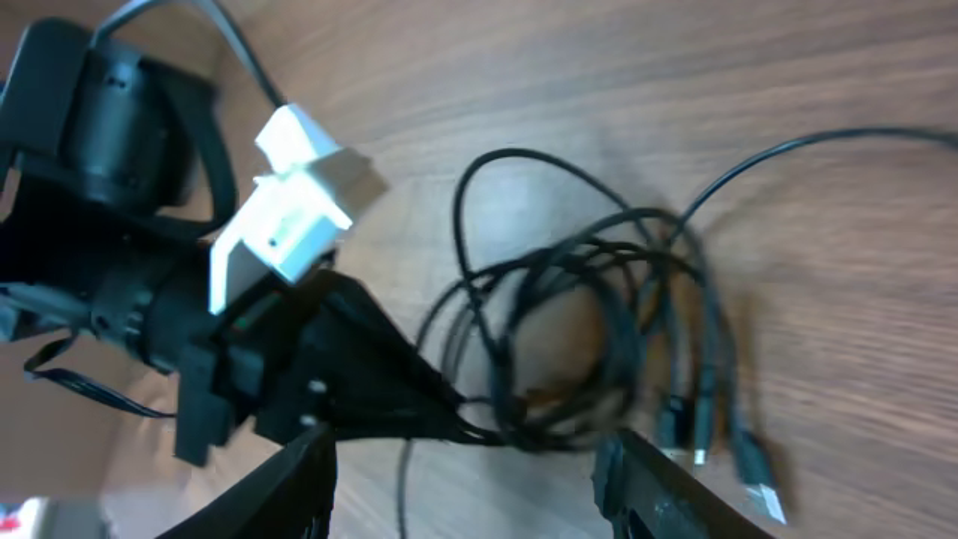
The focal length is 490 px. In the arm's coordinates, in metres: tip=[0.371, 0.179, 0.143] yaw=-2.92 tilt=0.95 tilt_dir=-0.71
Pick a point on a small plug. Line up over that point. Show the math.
Small plug: pixel (753, 463)
Where the gripper would land: (701, 428)
Error right in the image ≈ 0.019 m
Error up in the image ≈ -0.013 m
Image right, in the arm's axes = (cos(yaw), sin(yaw)) = (cos(-2.92), sin(-2.92)) = (-0.976, -0.220)
Image up, in the arm's axes = (-sin(yaw), cos(yaw)) = (0.220, -0.976)
Move = error right × image right + error up × image up = 0.019 × (-0.976, -0.220) + (-0.013) × (0.220, -0.976) = (-0.021, 0.009) m
Target = tip + move = (0.371, 0.179) + (-0.021, 0.009) = (0.350, 0.188) m
Length of the move = √((-0.021)² + 0.009²) = 0.023 m
Lined up already (within 0.02 m)? 0.023 ≥ 0.02, so no
